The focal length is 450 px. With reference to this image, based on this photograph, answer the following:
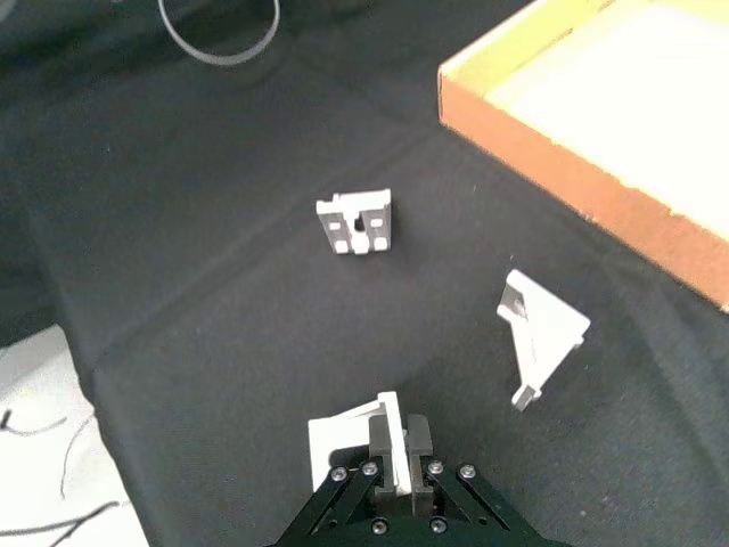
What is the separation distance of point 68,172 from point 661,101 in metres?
0.415

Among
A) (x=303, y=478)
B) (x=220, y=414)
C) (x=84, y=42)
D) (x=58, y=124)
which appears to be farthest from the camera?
(x=84, y=42)

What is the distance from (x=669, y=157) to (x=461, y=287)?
15.1cm

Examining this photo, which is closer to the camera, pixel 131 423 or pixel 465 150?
pixel 131 423

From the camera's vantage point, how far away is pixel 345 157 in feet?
0.986

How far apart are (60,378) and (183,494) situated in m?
0.952

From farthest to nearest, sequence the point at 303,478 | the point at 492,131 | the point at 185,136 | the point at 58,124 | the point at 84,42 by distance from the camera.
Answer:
1. the point at 84,42
2. the point at 58,124
3. the point at 185,136
4. the point at 492,131
5. the point at 303,478

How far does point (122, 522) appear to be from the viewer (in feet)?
2.675

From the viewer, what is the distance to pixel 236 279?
0.264 meters

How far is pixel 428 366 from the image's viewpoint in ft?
0.729

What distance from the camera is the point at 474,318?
0.759 feet

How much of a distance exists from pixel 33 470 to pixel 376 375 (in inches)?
39.79

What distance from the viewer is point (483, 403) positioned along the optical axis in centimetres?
21.0

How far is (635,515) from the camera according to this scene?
0.180 m

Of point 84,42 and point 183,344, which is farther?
point 84,42

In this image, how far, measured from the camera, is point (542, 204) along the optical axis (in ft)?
0.855

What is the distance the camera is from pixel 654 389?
0.203 metres

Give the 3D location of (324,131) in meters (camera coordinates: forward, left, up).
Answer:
(0.316, 0.028, 0.101)

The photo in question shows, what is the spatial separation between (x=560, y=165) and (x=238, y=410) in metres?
0.213

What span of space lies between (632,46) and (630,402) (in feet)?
0.843

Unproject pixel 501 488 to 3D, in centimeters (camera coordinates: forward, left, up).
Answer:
(19.2, -5.9, -9.2)

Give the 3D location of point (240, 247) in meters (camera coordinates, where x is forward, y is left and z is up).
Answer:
(0.275, 0.075, 0.016)

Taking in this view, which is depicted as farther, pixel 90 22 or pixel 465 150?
pixel 90 22
